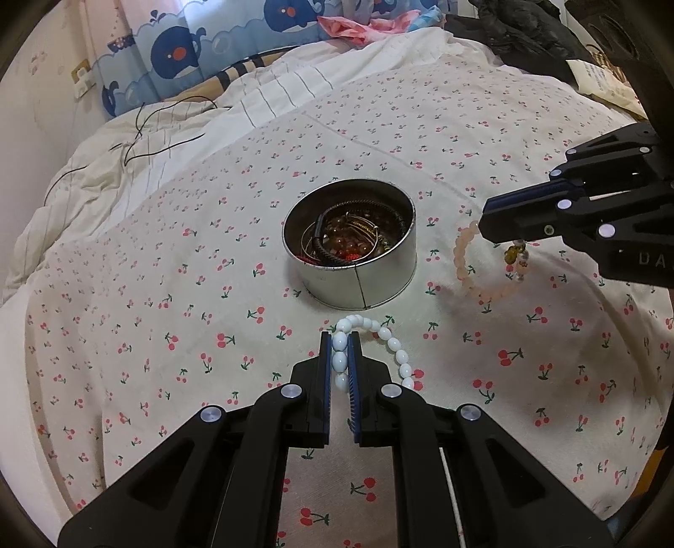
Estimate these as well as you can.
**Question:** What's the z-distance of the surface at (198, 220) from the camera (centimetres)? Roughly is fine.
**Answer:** Around 29 centimetres.

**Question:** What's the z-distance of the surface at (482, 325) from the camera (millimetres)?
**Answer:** The surface at (482, 325) sits about 158 millimetres away.

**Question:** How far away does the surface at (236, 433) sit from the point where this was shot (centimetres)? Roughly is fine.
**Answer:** The depth is 6 centimetres.

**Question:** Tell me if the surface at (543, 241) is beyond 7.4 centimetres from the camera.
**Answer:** Yes

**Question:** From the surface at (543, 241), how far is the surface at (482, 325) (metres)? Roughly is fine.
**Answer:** Approximately 0.10 metres.

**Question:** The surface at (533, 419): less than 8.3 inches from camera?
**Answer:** Yes

